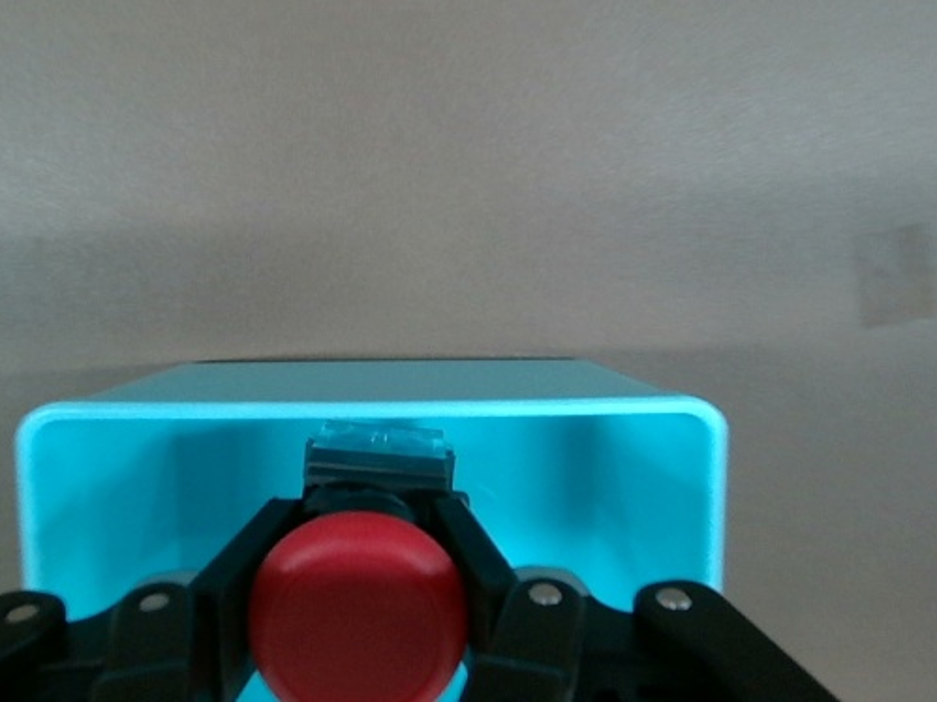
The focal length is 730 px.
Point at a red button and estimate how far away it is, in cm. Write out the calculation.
Pixel: (359, 599)
Edges: (250, 607), (464, 607)
Span in pixels = 464 - 250 = 214 px
Actual span ≈ 3.5 cm
Distance = focal length * actual span / span in pixels = 730 * 3.5 / 214 = 11.9 cm
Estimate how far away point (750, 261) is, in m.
0.218
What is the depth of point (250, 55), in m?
0.209
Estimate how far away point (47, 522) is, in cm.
16.0
